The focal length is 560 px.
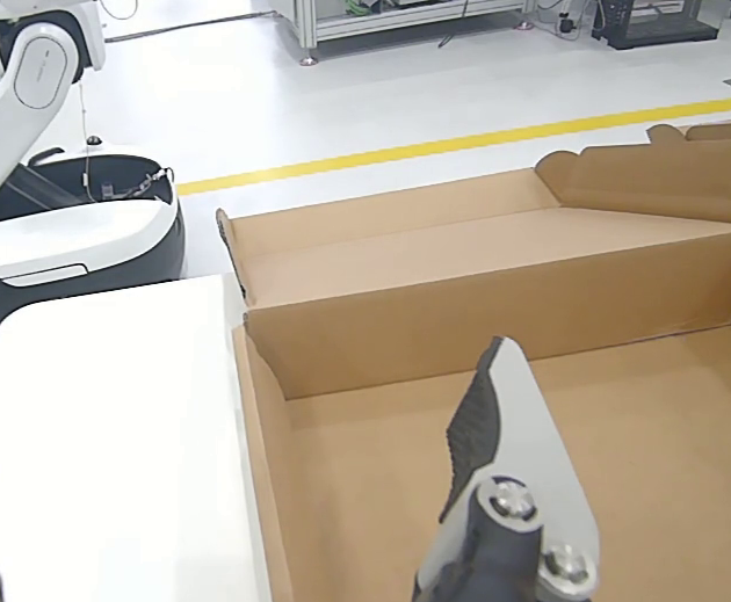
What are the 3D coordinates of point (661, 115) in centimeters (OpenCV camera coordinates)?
(104.3, -66.7, 233.5)

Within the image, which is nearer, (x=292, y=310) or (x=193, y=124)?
(x=292, y=310)

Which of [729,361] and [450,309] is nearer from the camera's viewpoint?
[450,309]

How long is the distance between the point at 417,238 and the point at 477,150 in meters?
1.759

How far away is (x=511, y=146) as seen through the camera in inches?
85.12

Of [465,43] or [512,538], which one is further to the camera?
[465,43]

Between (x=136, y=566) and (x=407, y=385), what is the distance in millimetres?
194

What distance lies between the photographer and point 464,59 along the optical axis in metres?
2.811

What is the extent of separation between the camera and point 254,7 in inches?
148.01

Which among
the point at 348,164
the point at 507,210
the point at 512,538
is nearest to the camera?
the point at 512,538

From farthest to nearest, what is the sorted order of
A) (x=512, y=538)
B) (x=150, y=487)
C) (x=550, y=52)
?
1. (x=550, y=52)
2. (x=150, y=487)
3. (x=512, y=538)

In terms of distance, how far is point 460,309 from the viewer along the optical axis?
1.183 feet

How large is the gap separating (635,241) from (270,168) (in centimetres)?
182.4

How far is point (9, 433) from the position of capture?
1.046 feet

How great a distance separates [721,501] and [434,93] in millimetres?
2423

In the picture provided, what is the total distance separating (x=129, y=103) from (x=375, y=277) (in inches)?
106.32

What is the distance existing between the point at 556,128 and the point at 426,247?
2009 mm

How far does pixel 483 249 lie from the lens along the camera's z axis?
41.2 centimetres

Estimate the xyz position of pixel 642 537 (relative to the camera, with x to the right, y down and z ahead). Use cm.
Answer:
(12.8, 11.1, 29.8)

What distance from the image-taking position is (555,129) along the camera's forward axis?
2.262 metres

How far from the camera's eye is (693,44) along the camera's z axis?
287.6cm

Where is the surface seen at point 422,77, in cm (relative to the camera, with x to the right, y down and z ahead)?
(24.9, -100.2, 267.0)

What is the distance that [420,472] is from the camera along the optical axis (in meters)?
0.318
